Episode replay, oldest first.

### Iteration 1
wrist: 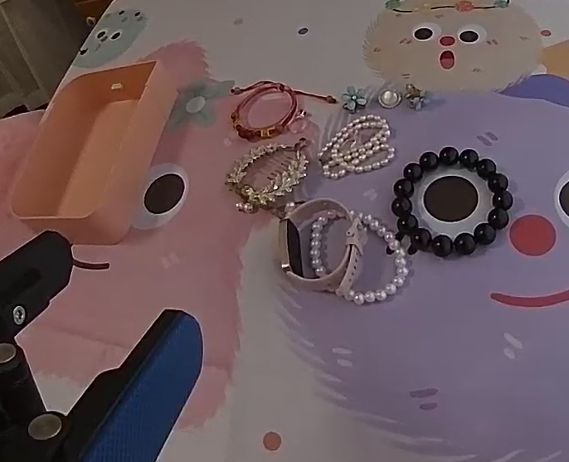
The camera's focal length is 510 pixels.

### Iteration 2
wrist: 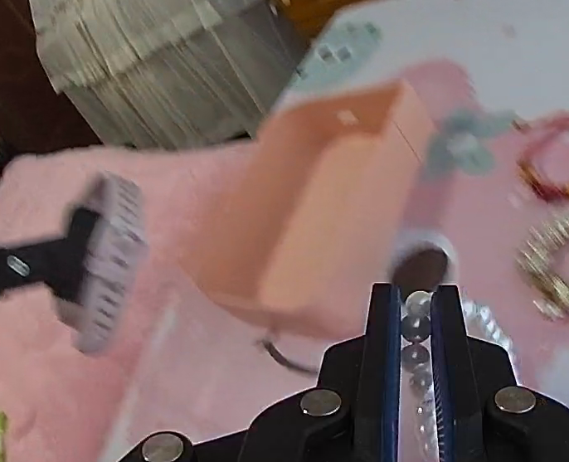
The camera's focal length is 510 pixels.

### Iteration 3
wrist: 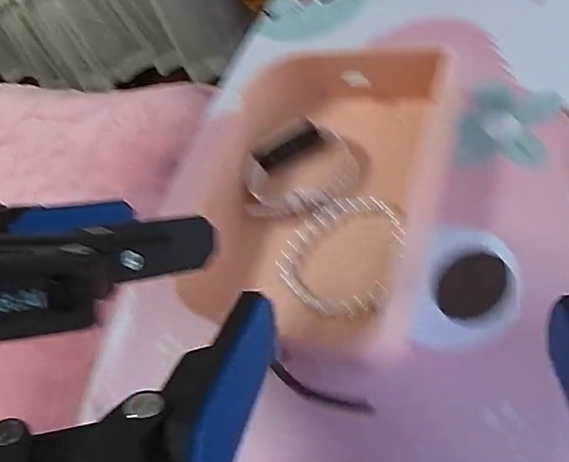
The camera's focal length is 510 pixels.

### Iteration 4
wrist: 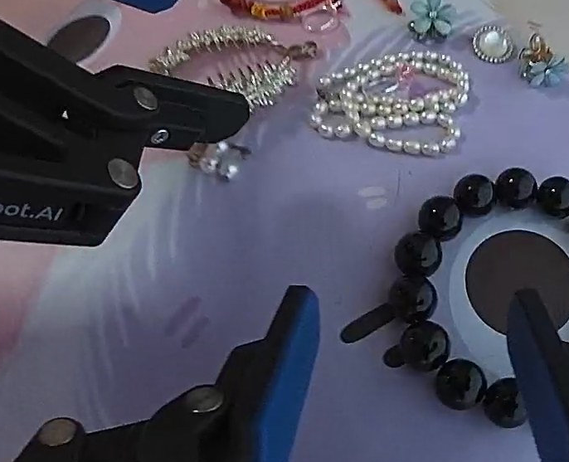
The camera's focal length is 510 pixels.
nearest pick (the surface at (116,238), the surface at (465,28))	surface at (116,238)
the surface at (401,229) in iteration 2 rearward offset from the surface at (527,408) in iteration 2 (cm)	25.4
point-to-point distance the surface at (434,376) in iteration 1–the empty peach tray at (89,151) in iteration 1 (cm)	41.0
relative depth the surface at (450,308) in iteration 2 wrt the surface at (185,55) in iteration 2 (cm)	-145.8
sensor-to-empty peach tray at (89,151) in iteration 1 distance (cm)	51.8
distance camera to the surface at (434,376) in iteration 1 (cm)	30.6
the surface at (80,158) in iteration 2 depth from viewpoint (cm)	133.1
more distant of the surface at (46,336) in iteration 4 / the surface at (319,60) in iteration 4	surface at (319,60) in iteration 4
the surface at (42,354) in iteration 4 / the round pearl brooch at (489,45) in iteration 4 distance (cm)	22.8
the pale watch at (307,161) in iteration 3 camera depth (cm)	33.7
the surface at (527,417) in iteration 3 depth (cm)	21.7
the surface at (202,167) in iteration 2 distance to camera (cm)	83.2
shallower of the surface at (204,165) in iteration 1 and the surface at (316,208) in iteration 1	surface at (316,208) in iteration 1
